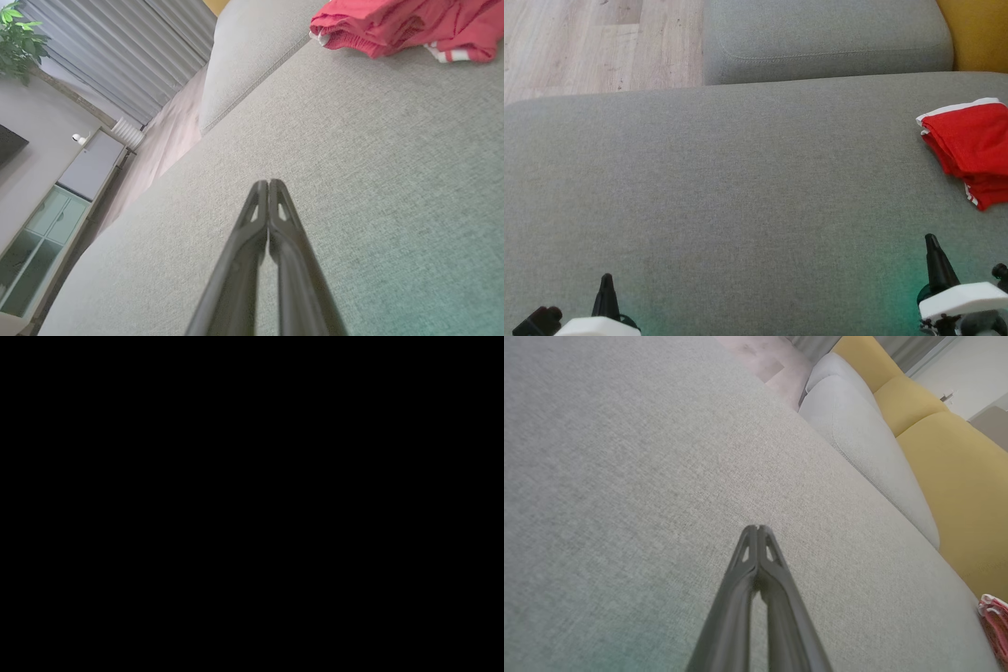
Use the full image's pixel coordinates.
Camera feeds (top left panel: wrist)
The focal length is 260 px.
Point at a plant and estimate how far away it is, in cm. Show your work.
Location: (2, 46)
Edge pixels: (0, 76), (7, 5)
Span in the image = sqrt((7 - 0)**2 + (76 - 5)**2) = 71 px
True span ~ 71.4 cm
Depth = focal length * true span / span in the image = 260 * 71.4 / 71 = 261.5 cm
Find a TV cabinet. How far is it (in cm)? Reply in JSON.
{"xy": [38, 230], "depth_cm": 182.7}
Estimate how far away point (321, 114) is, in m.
0.235
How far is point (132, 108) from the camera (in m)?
3.867
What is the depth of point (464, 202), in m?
0.127
